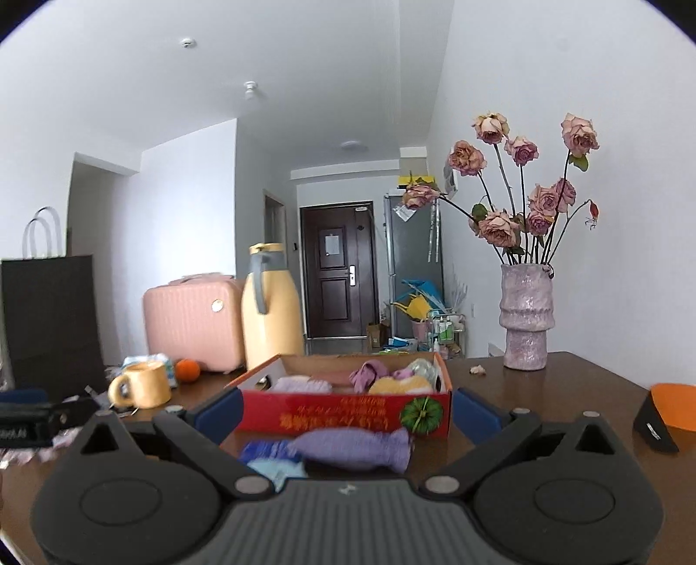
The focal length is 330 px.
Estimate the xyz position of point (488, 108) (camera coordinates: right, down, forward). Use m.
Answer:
(0.665, -0.970, 1.212)

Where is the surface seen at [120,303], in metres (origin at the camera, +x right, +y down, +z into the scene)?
(-2.758, -0.113, 3.203)

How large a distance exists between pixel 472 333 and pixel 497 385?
5.076 feet

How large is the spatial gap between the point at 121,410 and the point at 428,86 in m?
2.989

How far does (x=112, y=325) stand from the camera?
10.691ft

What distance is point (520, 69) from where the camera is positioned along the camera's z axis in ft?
2.521

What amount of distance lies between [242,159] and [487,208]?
8.562 feet

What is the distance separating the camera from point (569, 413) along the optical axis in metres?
0.415

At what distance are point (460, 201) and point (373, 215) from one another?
2.867m

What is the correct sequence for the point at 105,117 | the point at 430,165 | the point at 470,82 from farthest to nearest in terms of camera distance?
the point at 430,165 > the point at 105,117 > the point at 470,82

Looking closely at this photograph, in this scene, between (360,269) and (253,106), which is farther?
(360,269)

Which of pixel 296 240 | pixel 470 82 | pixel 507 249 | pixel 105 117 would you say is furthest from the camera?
pixel 296 240

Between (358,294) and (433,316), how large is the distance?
8.637 feet

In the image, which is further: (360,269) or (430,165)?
(360,269)

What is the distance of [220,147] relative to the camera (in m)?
2.842

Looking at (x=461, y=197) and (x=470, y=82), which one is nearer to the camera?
(x=470, y=82)

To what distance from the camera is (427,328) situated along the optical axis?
254.6 centimetres

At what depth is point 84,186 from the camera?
3.122 m

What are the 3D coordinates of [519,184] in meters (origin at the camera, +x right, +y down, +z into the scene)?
(0.663, -0.500, 1.064)

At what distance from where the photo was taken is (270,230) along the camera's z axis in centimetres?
412.9

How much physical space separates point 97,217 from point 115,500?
15.232 ft

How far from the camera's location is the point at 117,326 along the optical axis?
3.248 m

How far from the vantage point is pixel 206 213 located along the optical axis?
2932 mm
